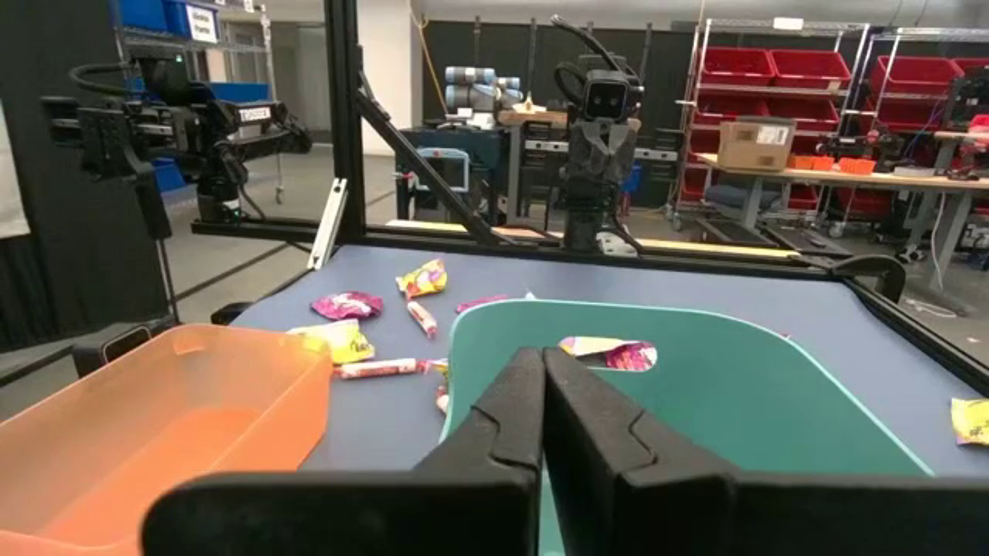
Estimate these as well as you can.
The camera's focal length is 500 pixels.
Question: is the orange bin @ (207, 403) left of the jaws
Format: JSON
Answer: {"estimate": true}

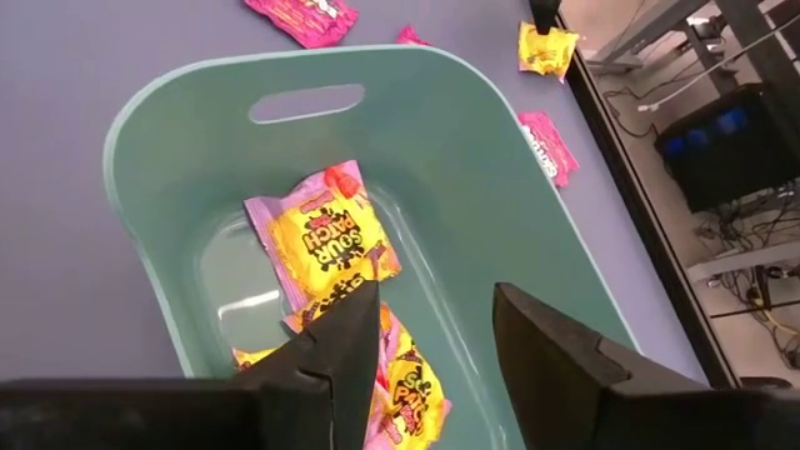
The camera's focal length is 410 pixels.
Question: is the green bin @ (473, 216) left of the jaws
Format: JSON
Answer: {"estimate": false}

